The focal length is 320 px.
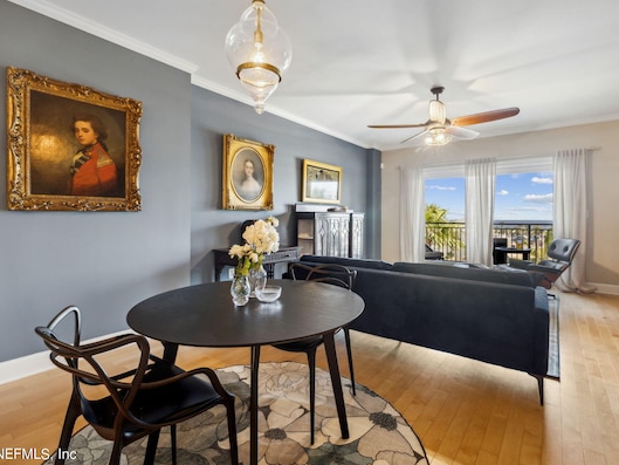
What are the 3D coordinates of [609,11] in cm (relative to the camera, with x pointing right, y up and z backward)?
(212, 157, -212)

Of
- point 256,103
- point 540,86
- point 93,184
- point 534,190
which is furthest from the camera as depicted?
point 534,190

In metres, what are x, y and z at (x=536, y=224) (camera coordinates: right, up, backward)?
(4.34, 0.16, -5.84)

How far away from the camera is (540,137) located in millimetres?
4968

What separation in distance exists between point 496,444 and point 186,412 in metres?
1.53

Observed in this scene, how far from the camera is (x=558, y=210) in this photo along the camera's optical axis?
4.73 metres

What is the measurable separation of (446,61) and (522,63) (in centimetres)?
76

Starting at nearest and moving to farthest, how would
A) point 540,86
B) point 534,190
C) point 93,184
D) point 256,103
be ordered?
point 256,103 → point 93,184 → point 540,86 → point 534,190

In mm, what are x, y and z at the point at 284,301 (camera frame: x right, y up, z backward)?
(-131, -377, -1746)

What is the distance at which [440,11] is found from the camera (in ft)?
7.12

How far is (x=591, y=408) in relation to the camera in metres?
1.87

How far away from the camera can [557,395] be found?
2021mm

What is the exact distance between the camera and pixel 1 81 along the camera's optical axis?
2172mm

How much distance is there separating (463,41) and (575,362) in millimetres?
2759

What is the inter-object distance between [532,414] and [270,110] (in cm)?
414

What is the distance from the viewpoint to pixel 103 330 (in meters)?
2.71

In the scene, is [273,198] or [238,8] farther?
[273,198]

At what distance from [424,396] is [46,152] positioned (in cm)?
311

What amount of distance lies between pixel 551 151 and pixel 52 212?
20.9 feet

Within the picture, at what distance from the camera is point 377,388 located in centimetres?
213

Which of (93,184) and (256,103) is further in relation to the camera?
(93,184)

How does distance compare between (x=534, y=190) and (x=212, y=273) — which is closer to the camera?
(x=212, y=273)

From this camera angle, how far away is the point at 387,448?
5.17ft
